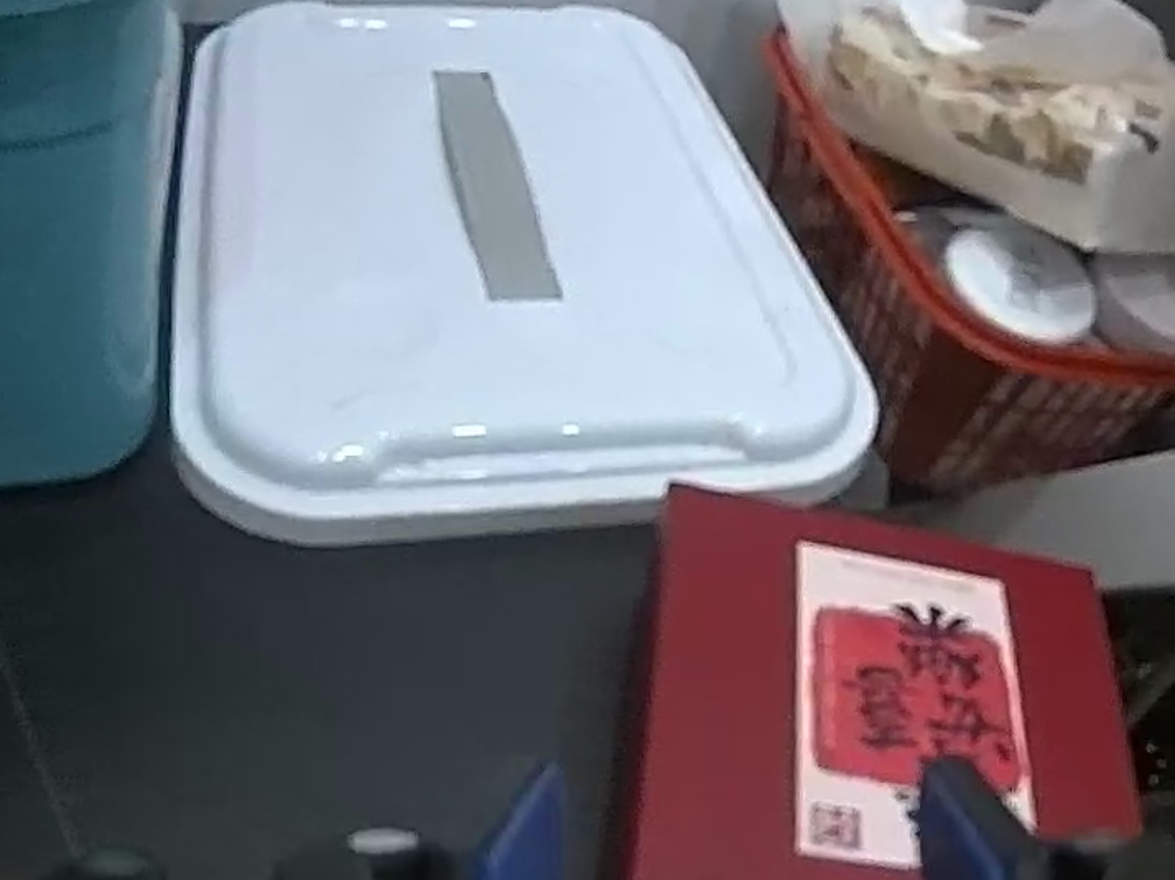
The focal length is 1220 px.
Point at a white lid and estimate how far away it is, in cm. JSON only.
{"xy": [1001, 268], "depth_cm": 37.6}
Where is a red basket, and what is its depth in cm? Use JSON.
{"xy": [975, 410], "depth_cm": 39.4}
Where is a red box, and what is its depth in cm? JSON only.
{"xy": [810, 655], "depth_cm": 25.5}
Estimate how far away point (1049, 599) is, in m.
0.284
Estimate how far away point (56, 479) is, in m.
0.283
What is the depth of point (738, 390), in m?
0.340
